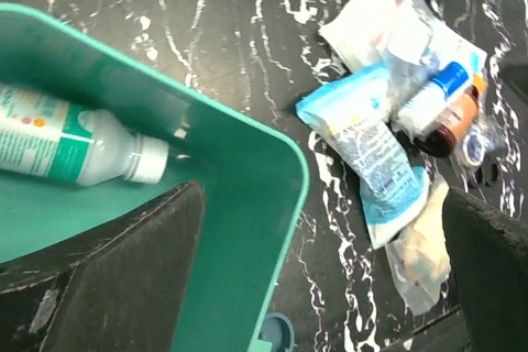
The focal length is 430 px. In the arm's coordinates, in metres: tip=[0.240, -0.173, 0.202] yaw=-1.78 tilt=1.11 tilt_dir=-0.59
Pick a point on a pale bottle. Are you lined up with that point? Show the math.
Pale bottle: pixel (68, 136)
Where the gripper would land, going straight down: (161, 189)
Gap right in the image ≈ -0.063 m
Gap up in the image ≈ 0.027 m
Image right, in the arm's axes = (cos(yaw), sin(yaw)) = (cos(-1.78), sin(-1.78)) = (-0.208, -0.978)
Image up, in the arm's axes = (-sin(yaw), cos(yaw)) = (0.978, -0.208)
Move = gap right × image right + gap up × image up = -0.063 × (-0.208, -0.978) + 0.027 × (0.978, -0.208) = (0.040, 0.056) m
New position = tip + move = (0.240, -0.173) + (0.040, 0.056) = (0.280, -0.117) m
Distance to move = √(0.040² + 0.056²) = 0.069 m
Lined up (within 0.02 m)? 0.069 ≥ 0.02, so no
